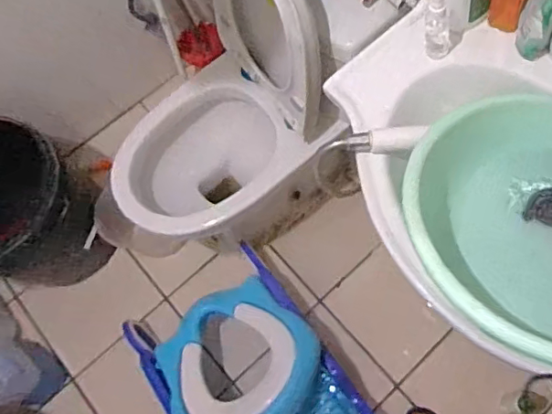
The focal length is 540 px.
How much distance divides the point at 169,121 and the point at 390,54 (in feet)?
2.422

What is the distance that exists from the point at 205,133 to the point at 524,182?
0.949 m

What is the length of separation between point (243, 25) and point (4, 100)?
737 mm

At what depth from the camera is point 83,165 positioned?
1840 millimetres

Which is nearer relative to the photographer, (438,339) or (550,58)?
(550,58)

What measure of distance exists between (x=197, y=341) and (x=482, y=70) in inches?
40.52

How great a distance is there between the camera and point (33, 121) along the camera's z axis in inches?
66.18

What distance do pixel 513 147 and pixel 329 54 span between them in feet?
1.650

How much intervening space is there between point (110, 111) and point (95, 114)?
41mm

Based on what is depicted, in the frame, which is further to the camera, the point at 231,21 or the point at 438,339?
the point at 438,339

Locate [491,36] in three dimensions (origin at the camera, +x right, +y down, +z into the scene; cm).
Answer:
(30.3, -24.1, 70.4)

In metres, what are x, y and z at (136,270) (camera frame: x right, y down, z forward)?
(-0.379, 0.177, 1.693)

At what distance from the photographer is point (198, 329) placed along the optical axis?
145.5 cm

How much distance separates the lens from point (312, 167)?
161.9 cm

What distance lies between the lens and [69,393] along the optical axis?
1.654 meters

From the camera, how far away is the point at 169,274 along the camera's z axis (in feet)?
5.535

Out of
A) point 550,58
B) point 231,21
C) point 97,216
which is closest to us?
point 550,58

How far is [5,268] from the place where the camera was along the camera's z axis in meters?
1.605

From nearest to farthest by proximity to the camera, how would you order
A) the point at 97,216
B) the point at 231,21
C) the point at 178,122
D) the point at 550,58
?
1. the point at 550,58
2. the point at 231,21
3. the point at 178,122
4. the point at 97,216

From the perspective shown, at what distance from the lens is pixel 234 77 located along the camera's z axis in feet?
4.425

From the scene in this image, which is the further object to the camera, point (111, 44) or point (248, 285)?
point (111, 44)

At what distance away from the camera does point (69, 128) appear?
1754mm

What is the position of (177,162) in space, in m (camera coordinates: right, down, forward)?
(-0.235, -0.119, 1.463)
